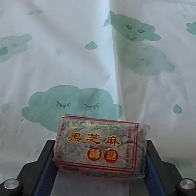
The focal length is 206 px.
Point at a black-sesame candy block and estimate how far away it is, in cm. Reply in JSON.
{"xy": [101, 148], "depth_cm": 10.5}
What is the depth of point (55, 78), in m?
0.169
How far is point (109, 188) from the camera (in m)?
0.112
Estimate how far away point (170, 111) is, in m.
0.147
